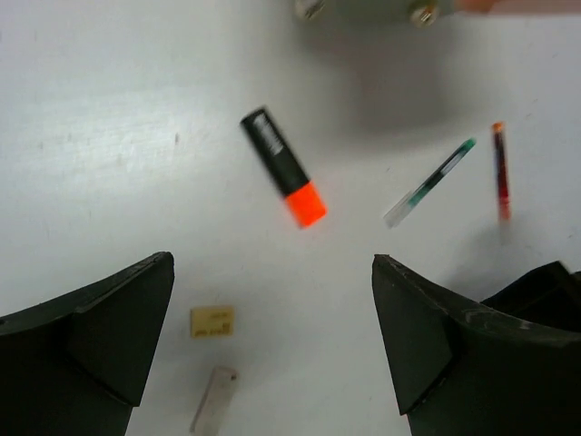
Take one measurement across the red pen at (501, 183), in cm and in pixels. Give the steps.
Real size ≈ 12.3 cm
Edge pixels: (497, 122), (505, 227)
Size in pixels = √((505 − 497)² + (227 − 122)²) = 105 px
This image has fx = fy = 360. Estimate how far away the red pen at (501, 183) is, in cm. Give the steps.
Distance from the camera = focal length × real size ÷ size in pixels = 360 × 12.3 ÷ 105 = 42.2 cm
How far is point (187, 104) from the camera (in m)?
0.279
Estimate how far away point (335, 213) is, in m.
0.331
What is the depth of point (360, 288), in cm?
34.4
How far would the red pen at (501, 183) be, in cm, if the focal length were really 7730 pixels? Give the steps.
Distance from the camera = focal length × real size ÷ size in pixels = 7730 × 12.3 ÷ 105 = 905.5 cm
